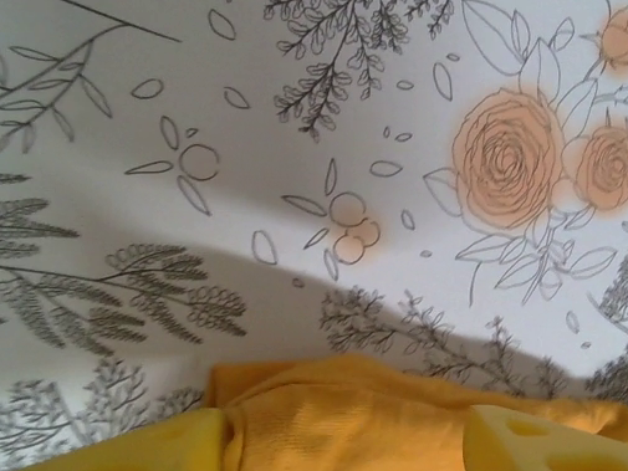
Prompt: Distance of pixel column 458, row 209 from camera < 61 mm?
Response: nope

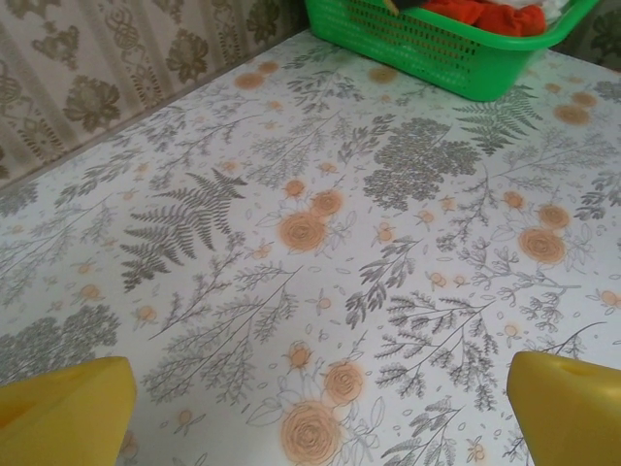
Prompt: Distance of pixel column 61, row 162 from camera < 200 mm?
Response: nope

